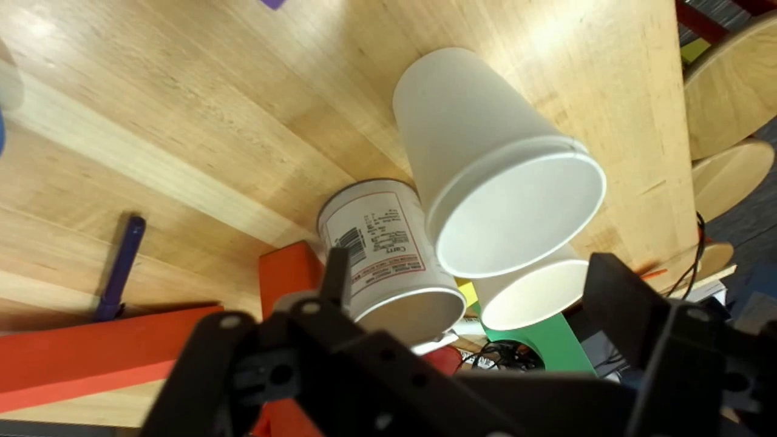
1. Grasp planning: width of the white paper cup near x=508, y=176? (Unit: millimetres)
Approximately 62 mm.
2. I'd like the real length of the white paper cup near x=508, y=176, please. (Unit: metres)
That's around 0.116 m.
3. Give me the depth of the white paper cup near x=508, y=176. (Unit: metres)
About 0.174 m.
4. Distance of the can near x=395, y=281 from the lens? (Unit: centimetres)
I'd say 24.0 cm.
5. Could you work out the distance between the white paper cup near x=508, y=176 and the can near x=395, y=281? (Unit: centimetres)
Straight line: 9.3 cm.
